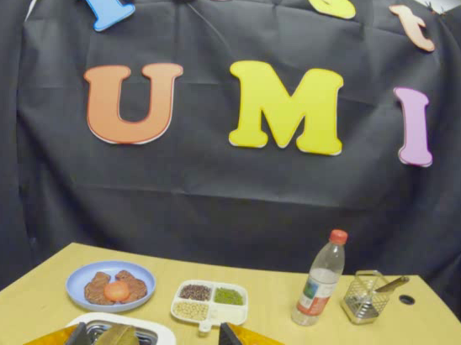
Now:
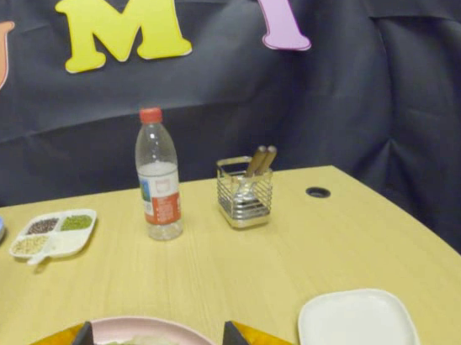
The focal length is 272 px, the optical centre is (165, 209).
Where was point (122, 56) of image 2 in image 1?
[282, 142]
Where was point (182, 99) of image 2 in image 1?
[322, 198]
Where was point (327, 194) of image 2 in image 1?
[413, 302]
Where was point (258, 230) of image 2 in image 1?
[367, 326]
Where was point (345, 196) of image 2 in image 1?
[424, 305]
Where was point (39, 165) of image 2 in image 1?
[181, 224]
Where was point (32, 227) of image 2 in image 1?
[185, 291]
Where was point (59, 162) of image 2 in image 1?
[201, 226]
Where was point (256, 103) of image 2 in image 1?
[375, 209]
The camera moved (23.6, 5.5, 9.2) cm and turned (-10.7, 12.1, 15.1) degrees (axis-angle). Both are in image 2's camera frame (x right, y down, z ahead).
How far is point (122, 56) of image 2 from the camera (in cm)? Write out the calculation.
Match in image 1: (282, 142)
Lens distortion: too large to triangulate
Depth ≈ 63.1 cm
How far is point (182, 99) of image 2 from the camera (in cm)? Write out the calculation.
Match in image 1: (322, 198)
Lens distortion: too large to triangulate
Depth ≈ 70.1 cm
